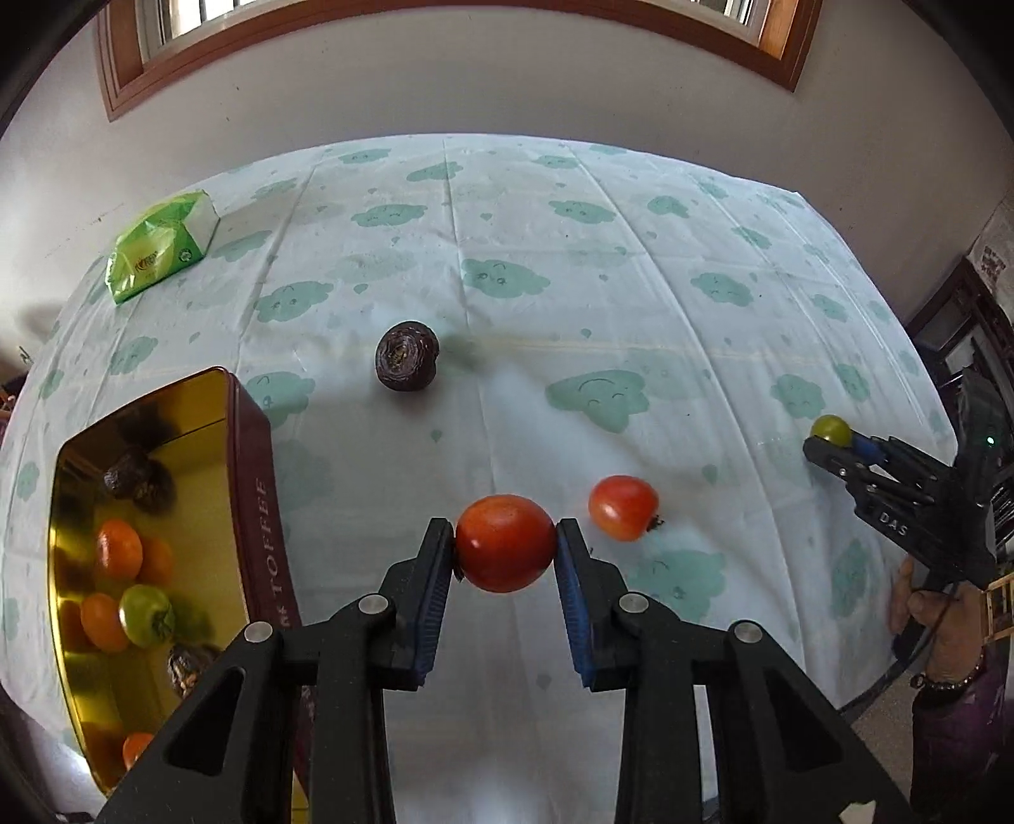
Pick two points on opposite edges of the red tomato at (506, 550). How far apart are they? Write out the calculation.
Real span ≈ 3.0 cm
Edge pixels: (506, 495), (506, 592)
Span in pixels = 592 - 495 = 97 px
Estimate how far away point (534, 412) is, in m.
0.225
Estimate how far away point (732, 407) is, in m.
0.239
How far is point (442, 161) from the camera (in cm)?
38.4
